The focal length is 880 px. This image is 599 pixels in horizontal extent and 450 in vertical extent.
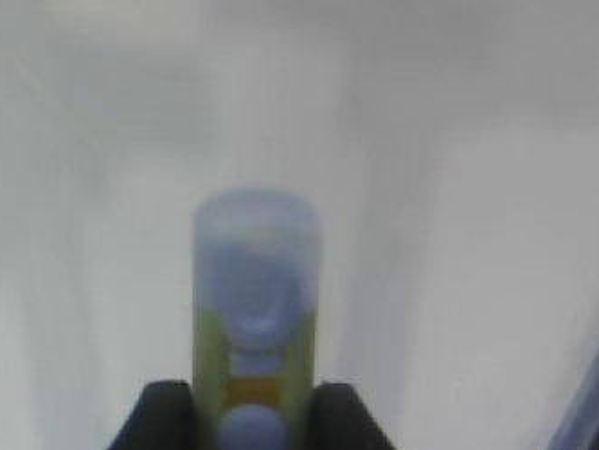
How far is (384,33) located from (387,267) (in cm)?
5.6

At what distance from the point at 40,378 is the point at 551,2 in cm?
15.0

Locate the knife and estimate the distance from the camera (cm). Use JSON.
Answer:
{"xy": [250, 407], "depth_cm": 10.7}

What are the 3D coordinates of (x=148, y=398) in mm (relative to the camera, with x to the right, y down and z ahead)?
(-19, 22, 113)

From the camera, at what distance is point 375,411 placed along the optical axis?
0.721 ft

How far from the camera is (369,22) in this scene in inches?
8.23

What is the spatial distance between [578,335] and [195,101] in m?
0.109

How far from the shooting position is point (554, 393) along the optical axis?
8.84 inches

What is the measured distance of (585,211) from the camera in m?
0.220

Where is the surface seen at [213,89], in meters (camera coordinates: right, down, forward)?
(-0.020, -0.032, 0.207)

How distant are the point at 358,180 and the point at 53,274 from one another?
0.076 metres

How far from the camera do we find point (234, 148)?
0.209 meters

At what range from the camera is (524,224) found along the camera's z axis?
0.219m

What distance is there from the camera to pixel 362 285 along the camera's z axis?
0.216 metres

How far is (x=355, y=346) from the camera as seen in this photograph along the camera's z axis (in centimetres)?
21.7
